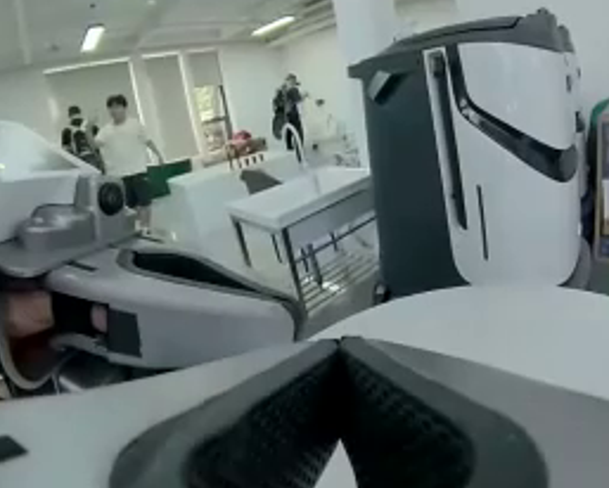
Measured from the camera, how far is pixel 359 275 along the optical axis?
7.427 ft

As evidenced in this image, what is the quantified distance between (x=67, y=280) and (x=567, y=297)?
492 mm

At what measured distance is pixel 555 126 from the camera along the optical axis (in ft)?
2.75

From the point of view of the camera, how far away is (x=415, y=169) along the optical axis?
111.8cm

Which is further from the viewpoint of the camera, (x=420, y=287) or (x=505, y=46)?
(x=420, y=287)

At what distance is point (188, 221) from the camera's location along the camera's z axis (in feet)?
13.32

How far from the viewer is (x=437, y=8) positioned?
13.291ft

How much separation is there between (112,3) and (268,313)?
5.23 metres

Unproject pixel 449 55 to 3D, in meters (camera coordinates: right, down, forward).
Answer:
(0.415, -0.531, 0.878)

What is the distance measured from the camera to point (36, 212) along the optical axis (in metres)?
0.15

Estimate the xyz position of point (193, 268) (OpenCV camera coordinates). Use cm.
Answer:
(-5.9, 1.4, 19.3)

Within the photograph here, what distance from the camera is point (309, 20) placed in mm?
4805

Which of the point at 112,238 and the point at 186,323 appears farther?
the point at 112,238

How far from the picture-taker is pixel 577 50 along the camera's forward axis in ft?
4.98

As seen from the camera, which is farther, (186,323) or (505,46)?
(505,46)

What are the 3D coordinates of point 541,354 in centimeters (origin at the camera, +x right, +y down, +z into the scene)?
(24.6, 12.8, 33.9)

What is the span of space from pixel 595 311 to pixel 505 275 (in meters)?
0.74

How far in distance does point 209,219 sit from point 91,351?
3.90 m

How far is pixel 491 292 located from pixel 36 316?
474 millimetres

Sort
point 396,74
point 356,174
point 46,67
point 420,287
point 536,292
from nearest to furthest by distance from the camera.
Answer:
1. point 536,292
2. point 396,74
3. point 420,287
4. point 356,174
5. point 46,67

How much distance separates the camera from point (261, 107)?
5668mm

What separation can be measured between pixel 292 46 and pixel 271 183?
440.2 cm

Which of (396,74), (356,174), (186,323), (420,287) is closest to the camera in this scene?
(186,323)
